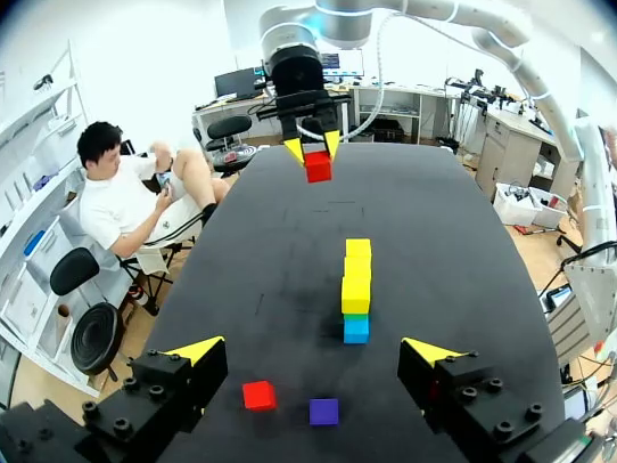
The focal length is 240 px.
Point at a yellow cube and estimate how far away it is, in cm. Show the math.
Location: (354, 287)
Opposite edges: (356, 277), (356, 313)
Size in pixels = 313 − 277 = 36 px
Physical size ≈ 3.9 cm
Distance from the camera = focal length × physical size ÷ size in pixels = 240 × 3.9 ÷ 36 = 26.0 cm
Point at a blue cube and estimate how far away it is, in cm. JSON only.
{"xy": [354, 323], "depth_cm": 28.4}
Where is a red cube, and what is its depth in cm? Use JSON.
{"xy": [258, 394], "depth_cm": 23.5}
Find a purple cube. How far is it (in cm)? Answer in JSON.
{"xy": [325, 408], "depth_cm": 21.8}
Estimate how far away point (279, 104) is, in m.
0.289
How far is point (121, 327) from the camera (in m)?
0.649
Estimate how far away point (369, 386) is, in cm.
25.5
